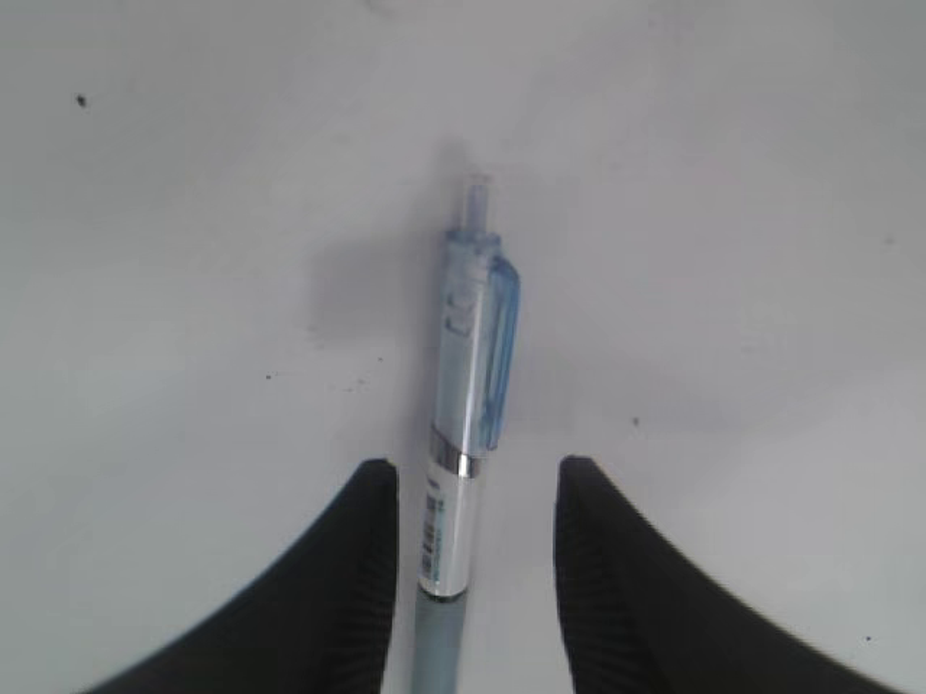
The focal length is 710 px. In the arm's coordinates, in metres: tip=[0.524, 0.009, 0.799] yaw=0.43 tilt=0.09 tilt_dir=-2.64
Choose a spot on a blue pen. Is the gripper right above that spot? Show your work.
Blue pen: pixel (466, 420)
Going straight down, the gripper lands at: (487, 423)
Offset right in the image ≈ -0.004 m
Offset up in the image ≈ 0.001 m
Image right, in the arm's axes = (cos(yaw), sin(yaw)) = (cos(0.43), sin(0.43)) = (0.909, 0.417)
Image up, in the arm's axes = (-sin(yaw), cos(yaw)) = (-0.417, 0.909)
Move = offset right * image right + offset up * image up = -0.004 * (0.909, 0.417) + 0.001 * (-0.417, 0.909) = (-0.004, -0.001) m
Goal = tip + move = (0.524, 0.009) + (-0.004, -0.001) = (0.520, 0.008) m
Length of the move = sqrt((-0.004)^2 + (-0.001)^2) = 0.004 m
Lined up (within 0.02 m)? 0.004 < 0.02, so yes
